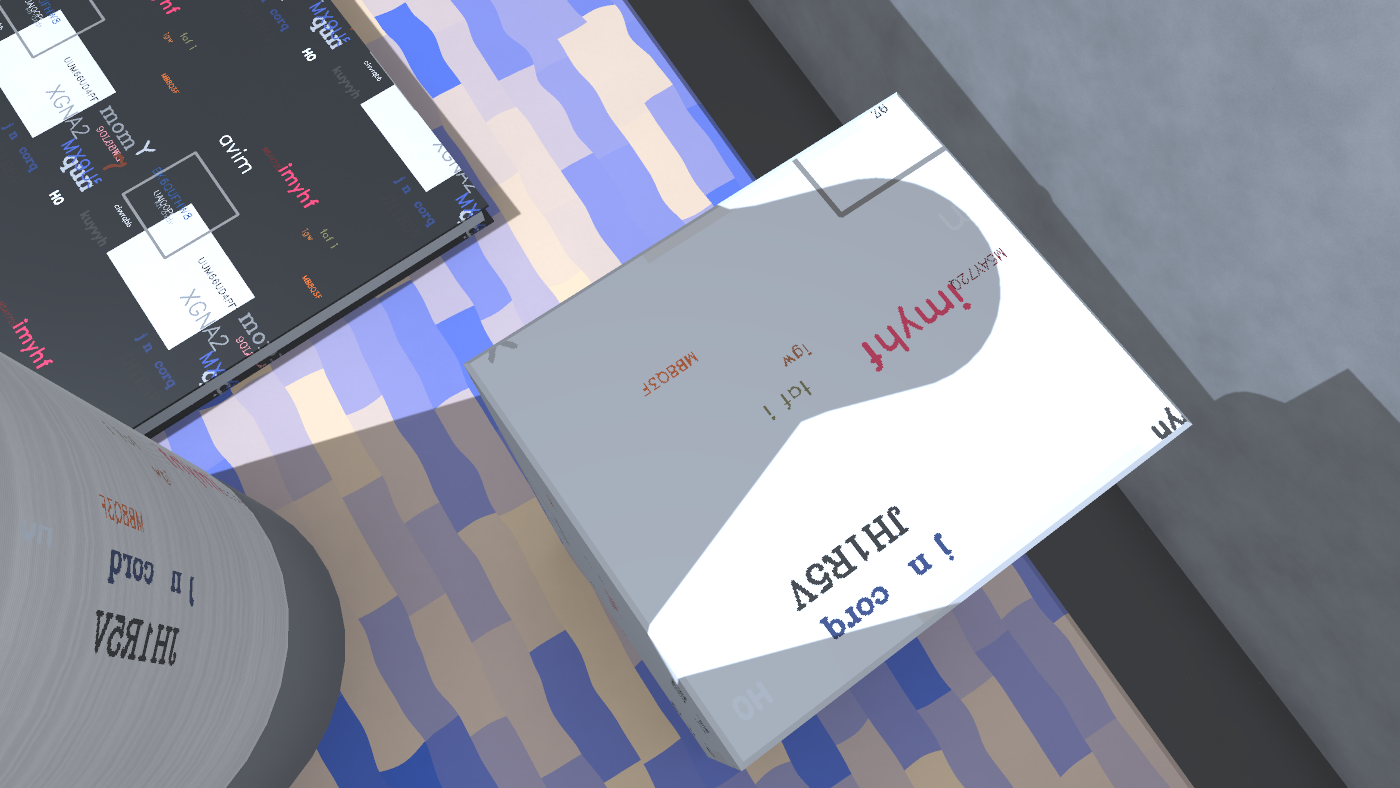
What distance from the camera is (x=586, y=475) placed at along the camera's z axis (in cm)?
13.9

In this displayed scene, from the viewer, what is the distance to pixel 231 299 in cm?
27.3

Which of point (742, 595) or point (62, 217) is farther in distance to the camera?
point (62, 217)

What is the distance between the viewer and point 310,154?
0.287 m

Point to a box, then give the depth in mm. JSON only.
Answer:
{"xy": [816, 424], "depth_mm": 142}

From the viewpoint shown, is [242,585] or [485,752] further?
[485,752]

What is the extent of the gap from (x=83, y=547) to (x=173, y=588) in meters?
0.027

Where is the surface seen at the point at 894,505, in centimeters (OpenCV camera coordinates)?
(2.6, 1.5, 13.8)

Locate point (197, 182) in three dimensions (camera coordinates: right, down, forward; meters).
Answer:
(-0.137, -0.058, 0.283)

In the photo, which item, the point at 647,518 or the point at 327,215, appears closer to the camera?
the point at 647,518

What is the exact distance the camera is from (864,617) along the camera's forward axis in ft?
0.438

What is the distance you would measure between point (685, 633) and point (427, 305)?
0.177 m

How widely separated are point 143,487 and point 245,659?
1.76 inches

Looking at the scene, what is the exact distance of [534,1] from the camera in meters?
0.317

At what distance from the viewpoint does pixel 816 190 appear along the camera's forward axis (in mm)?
153

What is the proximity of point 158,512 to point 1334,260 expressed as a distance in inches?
23.72

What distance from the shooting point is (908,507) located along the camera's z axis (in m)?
0.138

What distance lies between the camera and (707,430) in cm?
14.1
